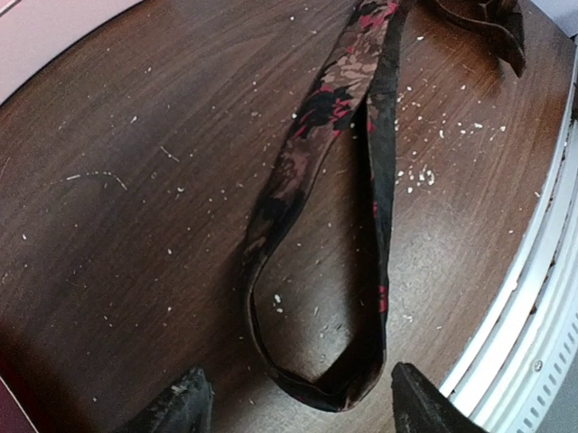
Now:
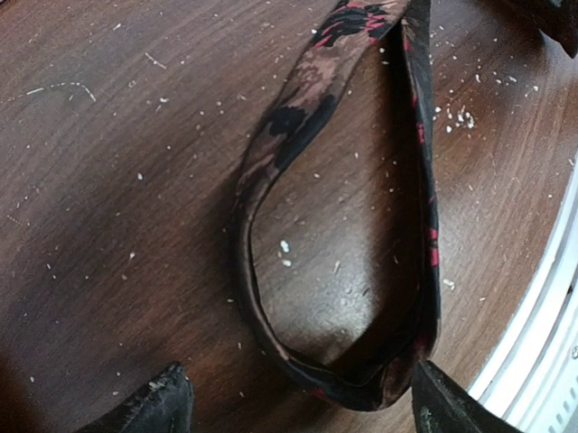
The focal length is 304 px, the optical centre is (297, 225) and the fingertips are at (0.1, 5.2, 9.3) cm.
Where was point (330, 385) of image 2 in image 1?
[308, 395]
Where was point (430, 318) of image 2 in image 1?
[380, 349]
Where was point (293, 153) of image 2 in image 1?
[278, 239]
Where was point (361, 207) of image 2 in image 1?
[334, 266]
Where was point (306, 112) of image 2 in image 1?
[286, 203]
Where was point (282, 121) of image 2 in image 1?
[270, 209]
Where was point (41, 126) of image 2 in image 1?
[84, 209]
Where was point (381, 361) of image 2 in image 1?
[349, 378]
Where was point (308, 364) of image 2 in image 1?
[296, 380]
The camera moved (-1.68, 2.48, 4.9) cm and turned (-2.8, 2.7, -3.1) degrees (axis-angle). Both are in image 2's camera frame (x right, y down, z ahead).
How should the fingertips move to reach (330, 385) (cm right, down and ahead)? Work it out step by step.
In image 1: (308, 395)
Lens distortion: too large to triangulate
Depth by eye ≈ 9.6 cm
Right of the camera ≈ 1.1 cm
Down from the camera ≈ 5.6 cm
From the fingertips = (right, down, depth) − fingertips = (1.1, 5.6, 9.6) − (0.1, 5.2, 9.3) = (1.0, 0.4, 0.3) cm
Between the fingers? yes
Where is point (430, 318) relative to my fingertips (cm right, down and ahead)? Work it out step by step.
In image 1: (380, 349)
Lens distortion: large, but it has little effect on this depth
Without the rotation = (380, 349) rotated by (2.8, -2.7, 3.1) degrees = (357, 335)
Shift in x = 357 − 430 = -73 px
Pixels from centre = 357 − 297 = 60 px
Depth = (focal length × move right − pixels from centre × move ahead) / shift = (304 × (-1.68) − 60 × 4.9) / (-73) = (-510.72 − 294) / (-73) = -804.72 / (-73) = 11.0 cm
Right of the camera ≈ 5.3 cm
Down from the camera ≈ 3.7 cm
From the fingertips = (right, down, depth) − fingertips = (5.3, 3.7, 11.0) − (0.1, 5.2, 9.3) = (5.2, -1.5, 1.7) cm
Between the fingers? no
